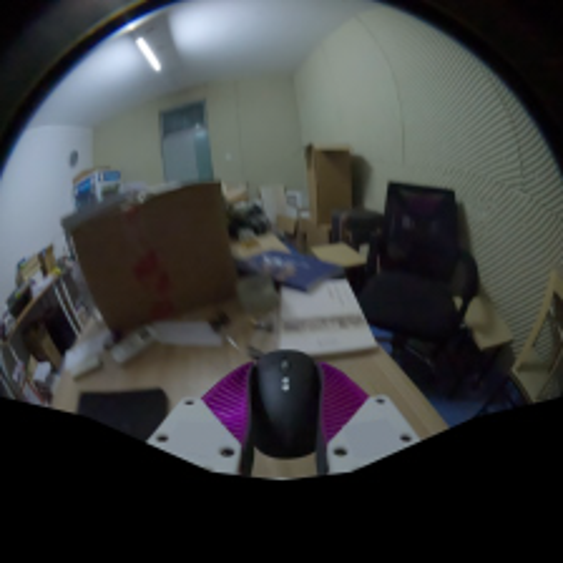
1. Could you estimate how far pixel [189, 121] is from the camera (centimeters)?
Maybe 270.7 cm.
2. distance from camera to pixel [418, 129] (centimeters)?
Somewhere near 100.4 cm.
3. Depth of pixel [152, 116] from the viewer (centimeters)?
246.9 cm from the camera.
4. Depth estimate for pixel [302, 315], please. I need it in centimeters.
44.8 cm.
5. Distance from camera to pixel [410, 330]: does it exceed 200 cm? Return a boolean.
false
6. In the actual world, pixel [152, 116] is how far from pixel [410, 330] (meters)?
Best guess: 4.530 m.
